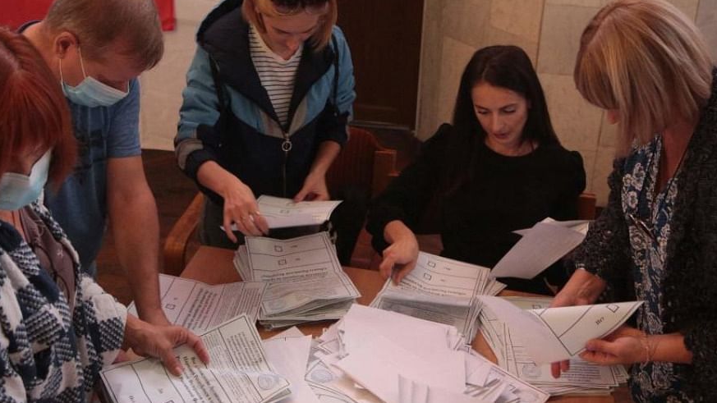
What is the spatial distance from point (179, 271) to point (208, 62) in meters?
0.57

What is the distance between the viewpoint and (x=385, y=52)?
5344 millimetres

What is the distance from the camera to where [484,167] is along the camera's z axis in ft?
8.12

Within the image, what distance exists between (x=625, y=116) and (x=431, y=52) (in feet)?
11.6

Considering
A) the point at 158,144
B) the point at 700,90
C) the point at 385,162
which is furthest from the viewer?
the point at 158,144

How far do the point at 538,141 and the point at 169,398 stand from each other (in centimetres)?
134

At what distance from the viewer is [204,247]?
7.49 ft

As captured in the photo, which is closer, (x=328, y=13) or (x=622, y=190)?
(x=622, y=190)

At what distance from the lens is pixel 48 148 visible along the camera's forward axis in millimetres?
1109

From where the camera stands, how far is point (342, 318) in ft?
6.29

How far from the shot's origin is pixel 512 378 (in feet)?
5.90

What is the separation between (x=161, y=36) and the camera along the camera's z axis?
5.73 feet

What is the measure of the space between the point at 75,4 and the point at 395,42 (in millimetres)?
3825

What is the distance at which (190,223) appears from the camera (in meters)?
2.46

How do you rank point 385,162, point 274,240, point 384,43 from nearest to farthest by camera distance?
point 274,240 → point 385,162 → point 384,43

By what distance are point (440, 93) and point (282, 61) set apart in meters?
2.61

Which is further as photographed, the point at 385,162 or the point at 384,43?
the point at 384,43

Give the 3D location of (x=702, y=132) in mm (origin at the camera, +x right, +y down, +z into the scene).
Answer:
(613, -123, 1550)

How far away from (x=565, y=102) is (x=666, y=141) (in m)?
2.44

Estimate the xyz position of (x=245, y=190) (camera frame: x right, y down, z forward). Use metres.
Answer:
(-0.28, -0.03, 2.10)

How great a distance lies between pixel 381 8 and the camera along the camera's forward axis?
5.24m

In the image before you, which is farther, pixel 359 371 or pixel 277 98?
pixel 277 98

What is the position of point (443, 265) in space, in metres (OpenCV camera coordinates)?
(0.22, 0.16, 2.20)
